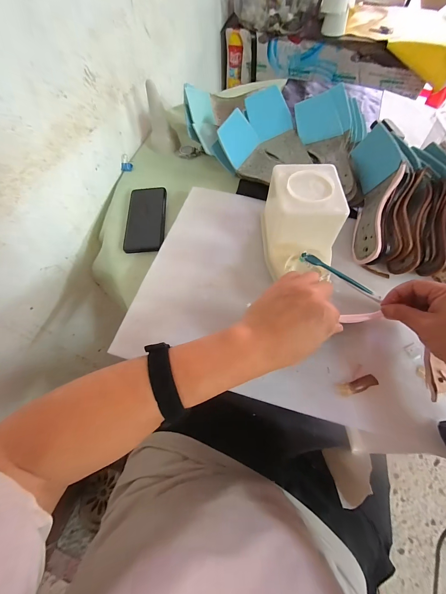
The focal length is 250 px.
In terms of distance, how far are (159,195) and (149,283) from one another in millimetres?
229

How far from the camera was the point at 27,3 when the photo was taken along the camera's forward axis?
1.096ft

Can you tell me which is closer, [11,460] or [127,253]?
[11,460]

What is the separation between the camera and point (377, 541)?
41.4cm

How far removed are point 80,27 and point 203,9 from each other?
550 millimetres

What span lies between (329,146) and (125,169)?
1.500 ft

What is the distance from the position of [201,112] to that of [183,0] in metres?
0.369

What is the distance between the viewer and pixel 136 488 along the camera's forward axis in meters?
0.408

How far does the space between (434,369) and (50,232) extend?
0.669 m

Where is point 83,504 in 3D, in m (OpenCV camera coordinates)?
(-0.496, 0.735, 0.889)

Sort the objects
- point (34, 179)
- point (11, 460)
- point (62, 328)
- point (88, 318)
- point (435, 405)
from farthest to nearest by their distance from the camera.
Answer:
point (88, 318) > point (62, 328) > point (34, 179) > point (435, 405) > point (11, 460)

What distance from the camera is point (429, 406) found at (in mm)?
328

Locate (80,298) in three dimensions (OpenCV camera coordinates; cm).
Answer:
(-33.6, 0.3, 59.0)

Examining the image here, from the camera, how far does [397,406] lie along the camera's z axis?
330 millimetres

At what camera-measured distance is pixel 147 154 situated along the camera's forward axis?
2.024ft

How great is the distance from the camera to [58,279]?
1.693 feet

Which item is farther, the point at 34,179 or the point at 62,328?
the point at 62,328

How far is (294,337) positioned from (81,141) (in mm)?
521

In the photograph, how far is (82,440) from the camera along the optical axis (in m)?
0.218

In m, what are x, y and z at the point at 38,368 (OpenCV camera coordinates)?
(-0.381, 0.147, 0.518)

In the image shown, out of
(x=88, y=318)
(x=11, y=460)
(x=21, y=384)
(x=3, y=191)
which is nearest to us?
(x=11, y=460)

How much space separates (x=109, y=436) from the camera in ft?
0.754

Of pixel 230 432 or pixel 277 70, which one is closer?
pixel 230 432
